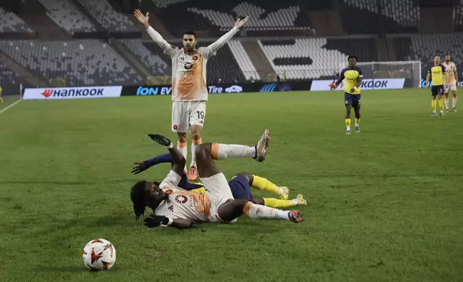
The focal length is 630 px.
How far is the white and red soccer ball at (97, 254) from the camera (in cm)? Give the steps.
Edge pixels: (82, 254), (116, 254)
Physical span ~ 30.8 cm
Span in the image = 116 - 82 = 34 px
Depth = focal length * physical span / span in the image = 630 * 30.8 / 34 = 570.7 cm
